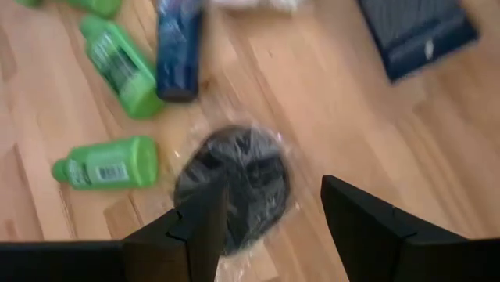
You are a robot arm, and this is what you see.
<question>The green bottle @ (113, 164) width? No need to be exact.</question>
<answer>approx. 3 cm</answer>
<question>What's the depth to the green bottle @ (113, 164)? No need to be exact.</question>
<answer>approx. 19 cm</answer>
